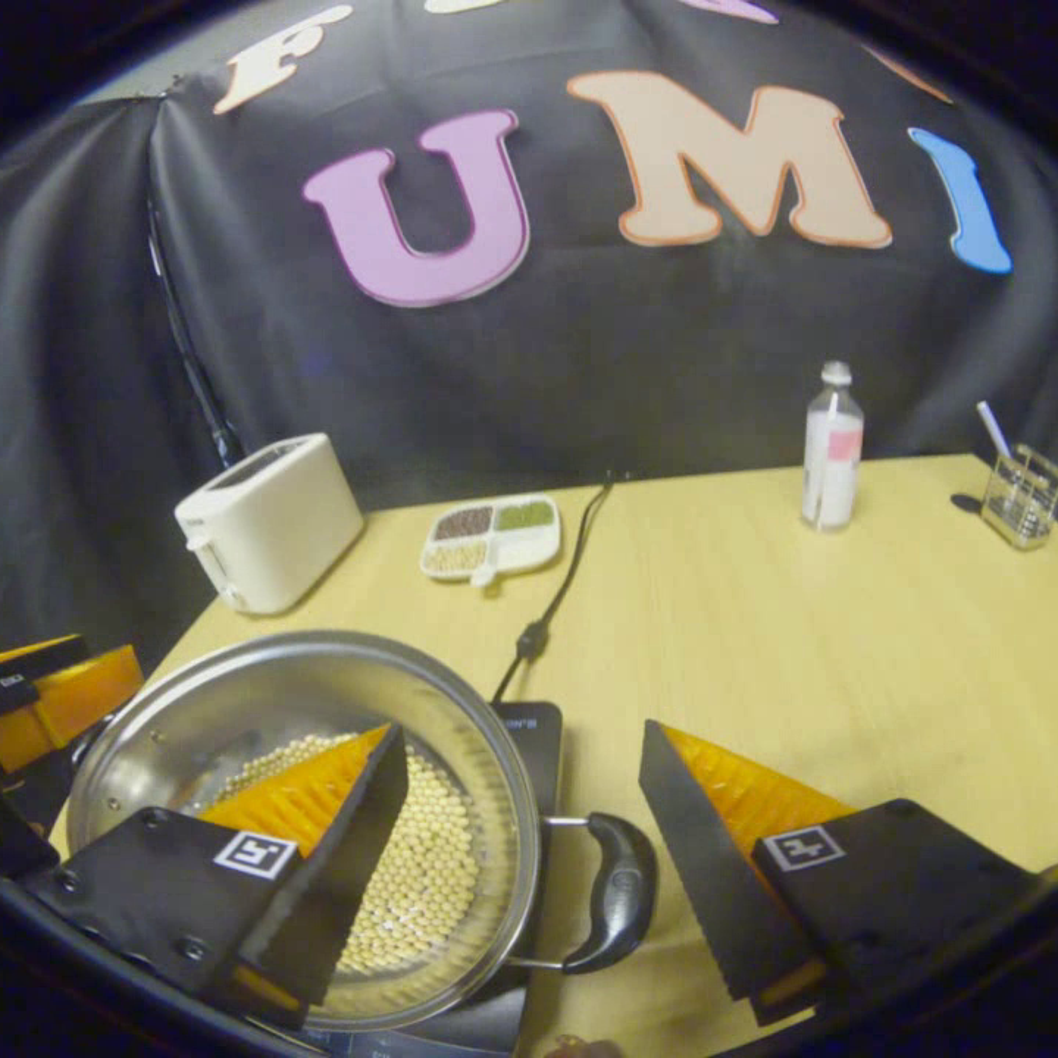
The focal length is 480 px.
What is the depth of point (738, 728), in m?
0.28
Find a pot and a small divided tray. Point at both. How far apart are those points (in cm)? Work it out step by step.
Pot: pixel (294, 685), depth ≈ 24.9 cm
Small divided tray: pixel (510, 526), depth ≈ 55.2 cm
Difference in the image plane ≈ 16.9 cm
Depth difference = 55.2 - 24.9 = 30.3 cm
Distance = √(difference in the image plane² + depth difference²) = √(16.9² + 30.3²) = 34.7 cm
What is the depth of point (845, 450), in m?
0.39
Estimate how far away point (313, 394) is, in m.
0.62
